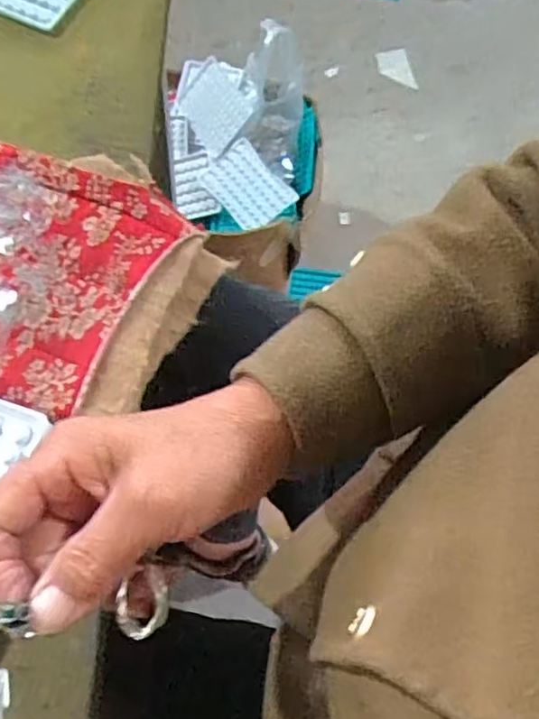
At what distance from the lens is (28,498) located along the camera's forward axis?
0.232 meters

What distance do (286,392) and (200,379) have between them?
0.811 ft

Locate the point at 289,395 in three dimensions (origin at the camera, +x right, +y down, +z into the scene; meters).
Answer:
(0.008, 0.015, 0.259)

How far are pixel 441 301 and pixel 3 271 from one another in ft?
0.827

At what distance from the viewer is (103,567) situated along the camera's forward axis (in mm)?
221

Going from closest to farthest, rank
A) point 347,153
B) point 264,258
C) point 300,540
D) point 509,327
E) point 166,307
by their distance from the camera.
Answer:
point 509,327 → point 166,307 → point 300,540 → point 264,258 → point 347,153

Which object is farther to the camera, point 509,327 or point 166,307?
point 166,307

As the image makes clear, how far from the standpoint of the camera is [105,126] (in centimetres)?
44.1

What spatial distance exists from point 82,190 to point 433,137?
1182mm

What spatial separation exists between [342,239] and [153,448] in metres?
1.061

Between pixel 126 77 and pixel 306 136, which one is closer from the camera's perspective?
pixel 126 77

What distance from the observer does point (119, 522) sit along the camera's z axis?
0.223 m

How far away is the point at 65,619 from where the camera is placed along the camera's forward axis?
0.221 m

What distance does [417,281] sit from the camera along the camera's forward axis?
0.278m

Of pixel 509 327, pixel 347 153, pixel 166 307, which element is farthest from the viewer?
pixel 347 153

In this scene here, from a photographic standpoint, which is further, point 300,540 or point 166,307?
point 300,540

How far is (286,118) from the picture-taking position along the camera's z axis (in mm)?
935

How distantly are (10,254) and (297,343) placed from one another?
206mm

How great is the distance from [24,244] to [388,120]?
3.884 ft

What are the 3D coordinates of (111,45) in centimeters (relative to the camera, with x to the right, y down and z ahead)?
(-12.1, -24.1, 47.9)

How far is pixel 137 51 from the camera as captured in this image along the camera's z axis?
47.4 cm

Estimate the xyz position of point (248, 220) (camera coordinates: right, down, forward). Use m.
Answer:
(-0.031, -0.204, 0.931)

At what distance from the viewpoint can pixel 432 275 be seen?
11.03 inches
